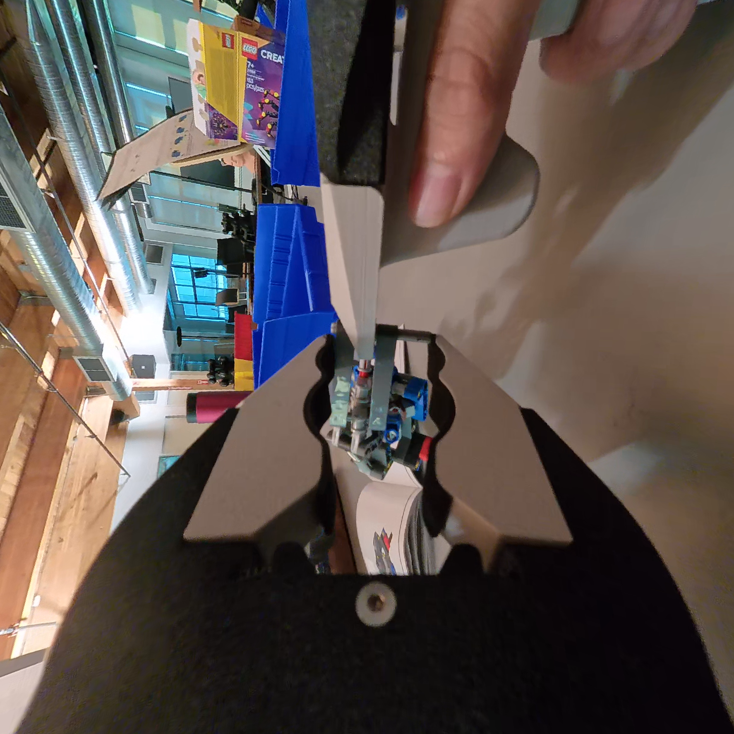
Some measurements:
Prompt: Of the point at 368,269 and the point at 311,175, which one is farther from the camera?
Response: The point at 311,175

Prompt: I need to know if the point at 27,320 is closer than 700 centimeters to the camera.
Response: Yep

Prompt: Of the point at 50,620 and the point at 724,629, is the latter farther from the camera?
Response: Nope

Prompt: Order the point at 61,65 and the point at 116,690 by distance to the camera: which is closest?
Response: The point at 116,690

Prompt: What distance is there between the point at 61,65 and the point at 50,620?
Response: Approx. 695.3 centimeters

